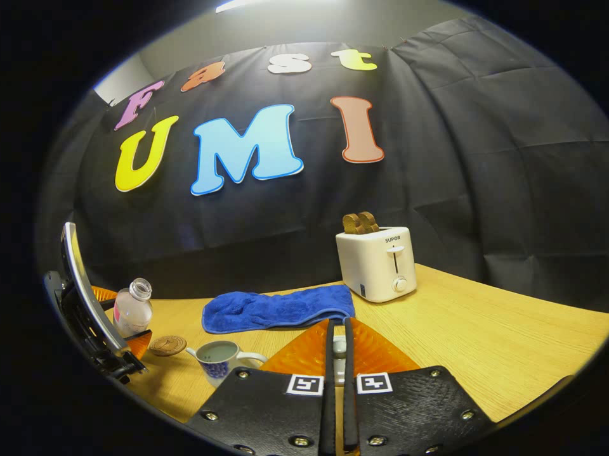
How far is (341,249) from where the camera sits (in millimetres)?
534

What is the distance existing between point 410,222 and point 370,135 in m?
0.39

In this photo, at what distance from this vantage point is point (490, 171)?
381 millimetres

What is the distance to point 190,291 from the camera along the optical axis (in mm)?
589

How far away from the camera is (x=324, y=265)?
61.8 cm

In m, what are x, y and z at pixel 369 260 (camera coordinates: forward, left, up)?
(0.371, -0.125, -0.072)

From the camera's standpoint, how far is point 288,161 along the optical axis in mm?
602

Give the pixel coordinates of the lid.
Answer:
(340,347)

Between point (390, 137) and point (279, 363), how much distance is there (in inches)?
31.92

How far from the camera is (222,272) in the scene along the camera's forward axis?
0.59 meters

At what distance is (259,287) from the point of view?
23.84 inches

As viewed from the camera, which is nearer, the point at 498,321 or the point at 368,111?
the point at 498,321

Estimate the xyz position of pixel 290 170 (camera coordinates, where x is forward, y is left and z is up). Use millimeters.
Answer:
(601, 49, 203)

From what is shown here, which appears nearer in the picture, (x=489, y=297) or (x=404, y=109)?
(x=489, y=297)

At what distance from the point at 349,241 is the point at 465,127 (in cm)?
60.0

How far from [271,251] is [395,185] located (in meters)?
0.49

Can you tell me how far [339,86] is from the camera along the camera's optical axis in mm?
639

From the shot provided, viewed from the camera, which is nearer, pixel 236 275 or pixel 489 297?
pixel 489 297
